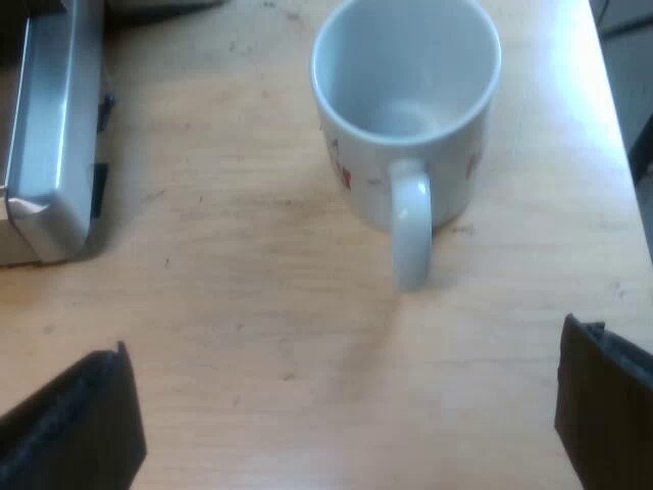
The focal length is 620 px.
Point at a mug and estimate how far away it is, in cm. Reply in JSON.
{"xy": [405, 103], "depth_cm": 34.3}
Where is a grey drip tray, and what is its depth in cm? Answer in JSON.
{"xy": [55, 154], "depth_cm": 32.0}
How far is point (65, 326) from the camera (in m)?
0.340
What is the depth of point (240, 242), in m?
0.346
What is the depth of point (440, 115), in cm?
34.0
